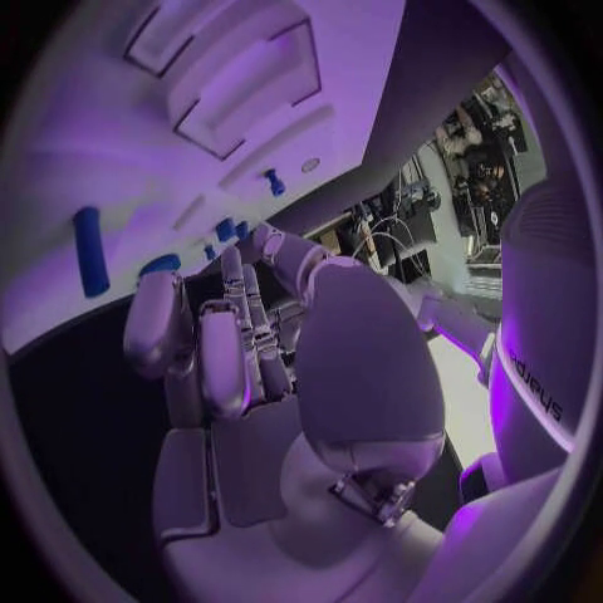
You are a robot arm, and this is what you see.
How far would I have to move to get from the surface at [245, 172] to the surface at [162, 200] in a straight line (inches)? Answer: 2.9 in
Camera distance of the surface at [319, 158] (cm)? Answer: 16.9 cm
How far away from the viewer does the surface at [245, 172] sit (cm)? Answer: 13.0 cm
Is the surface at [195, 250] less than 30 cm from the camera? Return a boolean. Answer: true
